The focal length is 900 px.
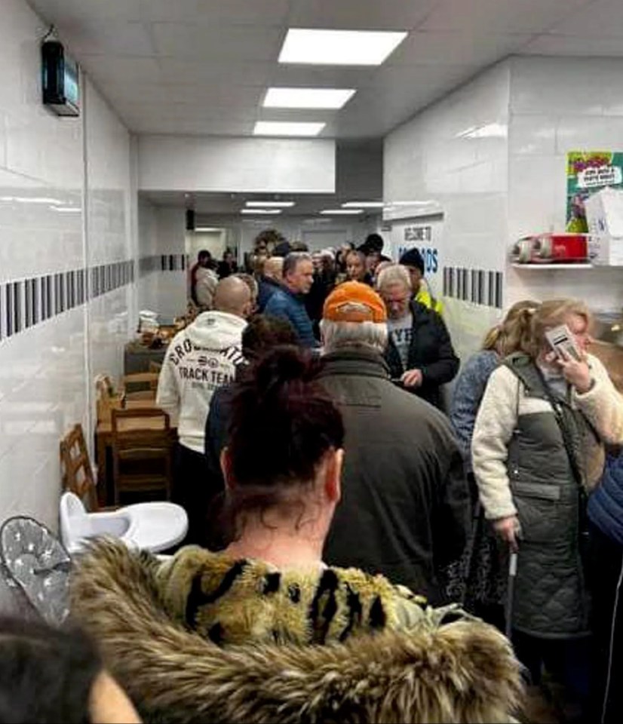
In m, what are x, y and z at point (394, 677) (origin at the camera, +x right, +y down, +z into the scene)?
(0.11, 0.41, 1.17)

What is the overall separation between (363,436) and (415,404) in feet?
0.59

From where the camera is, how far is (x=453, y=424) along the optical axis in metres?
3.93

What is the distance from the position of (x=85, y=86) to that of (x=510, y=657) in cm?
494

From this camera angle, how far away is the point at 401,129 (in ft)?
25.5

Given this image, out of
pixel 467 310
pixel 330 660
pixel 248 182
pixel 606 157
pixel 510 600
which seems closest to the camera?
pixel 330 660

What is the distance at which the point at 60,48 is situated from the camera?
4.02 meters

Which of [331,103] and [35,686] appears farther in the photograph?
[331,103]

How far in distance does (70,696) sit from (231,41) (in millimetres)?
4271

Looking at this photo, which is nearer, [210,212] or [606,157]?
[606,157]

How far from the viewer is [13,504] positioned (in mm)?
3439

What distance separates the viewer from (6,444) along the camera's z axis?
3240 mm

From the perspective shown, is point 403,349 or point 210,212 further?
point 210,212

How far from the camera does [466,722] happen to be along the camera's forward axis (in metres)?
1.18

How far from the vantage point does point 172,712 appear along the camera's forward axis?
119 centimetres

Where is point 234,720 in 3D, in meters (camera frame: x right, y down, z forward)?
(-0.10, 0.47, 1.17)

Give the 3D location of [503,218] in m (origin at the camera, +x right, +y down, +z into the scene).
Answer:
(1.05, -0.79, 4.91)

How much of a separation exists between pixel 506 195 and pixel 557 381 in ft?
6.51

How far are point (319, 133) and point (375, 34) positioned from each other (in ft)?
12.3

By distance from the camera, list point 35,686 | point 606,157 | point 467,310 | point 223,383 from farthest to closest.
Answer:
point 467,310
point 606,157
point 223,383
point 35,686

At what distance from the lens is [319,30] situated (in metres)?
4.32

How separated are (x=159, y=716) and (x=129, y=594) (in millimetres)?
193

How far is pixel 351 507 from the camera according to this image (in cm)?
229
